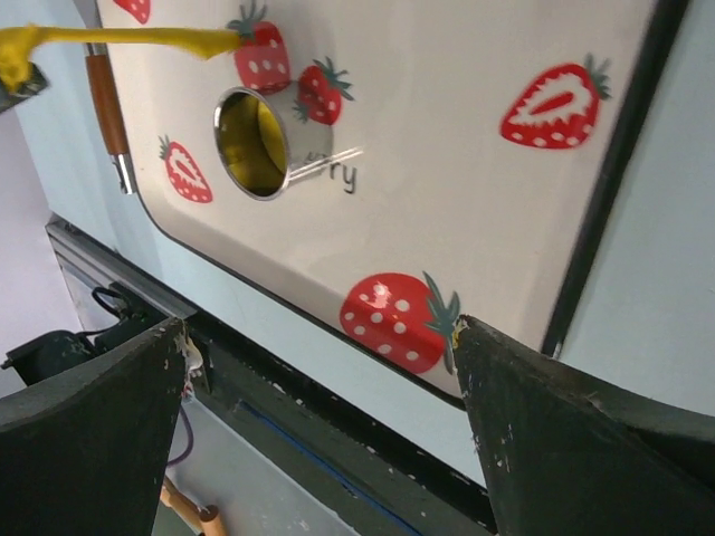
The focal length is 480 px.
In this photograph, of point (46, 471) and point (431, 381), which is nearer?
point (46, 471)

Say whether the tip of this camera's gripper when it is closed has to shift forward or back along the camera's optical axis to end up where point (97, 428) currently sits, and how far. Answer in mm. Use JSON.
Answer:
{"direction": "back", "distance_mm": 64}

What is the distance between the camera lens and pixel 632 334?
0.20 m

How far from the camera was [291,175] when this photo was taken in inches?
9.59

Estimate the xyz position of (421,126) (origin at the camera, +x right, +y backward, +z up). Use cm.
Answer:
(2.9, -22.3, 6.5)

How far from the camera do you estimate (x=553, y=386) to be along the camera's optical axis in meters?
0.09

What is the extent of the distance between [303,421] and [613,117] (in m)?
0.34

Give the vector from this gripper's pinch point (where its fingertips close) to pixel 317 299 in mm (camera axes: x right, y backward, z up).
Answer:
(-15, -171, -3)

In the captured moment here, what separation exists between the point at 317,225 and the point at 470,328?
17.6 centimetres

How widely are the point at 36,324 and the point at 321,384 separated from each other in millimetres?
606

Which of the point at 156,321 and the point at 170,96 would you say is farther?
the point at 156,321

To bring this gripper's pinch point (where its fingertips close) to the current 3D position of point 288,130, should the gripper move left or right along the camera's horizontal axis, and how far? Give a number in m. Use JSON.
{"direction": "left", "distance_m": 0.022}

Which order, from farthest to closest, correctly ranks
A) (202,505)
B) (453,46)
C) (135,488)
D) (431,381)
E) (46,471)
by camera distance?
1. (202,505)
2. (431,381)
3. (453,46)
4. (135,488)
5. (46,471)

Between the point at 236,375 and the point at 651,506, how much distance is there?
439mm

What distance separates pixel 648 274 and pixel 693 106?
62 mm

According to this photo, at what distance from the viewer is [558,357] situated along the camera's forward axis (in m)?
0.22

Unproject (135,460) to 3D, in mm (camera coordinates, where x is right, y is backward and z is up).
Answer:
(-49, -102, -43)

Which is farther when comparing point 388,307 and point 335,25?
point 388,307

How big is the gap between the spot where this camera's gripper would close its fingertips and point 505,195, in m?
0.11

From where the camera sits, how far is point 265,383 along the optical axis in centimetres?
43.6

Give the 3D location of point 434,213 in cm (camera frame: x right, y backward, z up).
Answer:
(3.7, -23.9, 2.7)

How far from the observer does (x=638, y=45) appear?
0.16 m

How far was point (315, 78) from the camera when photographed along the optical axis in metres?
0.25

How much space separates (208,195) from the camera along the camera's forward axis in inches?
14.28

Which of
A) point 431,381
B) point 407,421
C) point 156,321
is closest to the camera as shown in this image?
point 431,381

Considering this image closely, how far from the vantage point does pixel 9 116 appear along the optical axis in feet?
2.00
